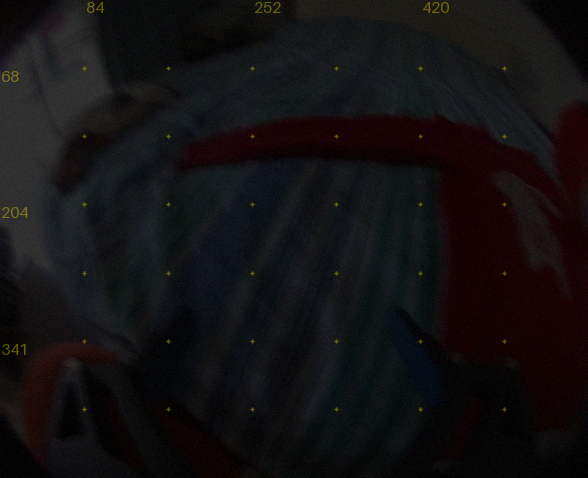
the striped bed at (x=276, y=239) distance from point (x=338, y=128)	18.1 centimeters
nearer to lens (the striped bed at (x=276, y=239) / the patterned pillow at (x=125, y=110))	the striped bed
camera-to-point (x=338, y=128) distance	25.9 centimeters
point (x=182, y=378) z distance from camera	12.5 centimeters
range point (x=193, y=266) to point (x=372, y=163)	20.1 centimeters
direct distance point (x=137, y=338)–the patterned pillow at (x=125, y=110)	51.7 centimeters
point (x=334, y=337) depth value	13.3 centimeters
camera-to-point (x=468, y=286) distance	13.7 centimeters
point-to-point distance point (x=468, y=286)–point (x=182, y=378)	22.5 centimeters
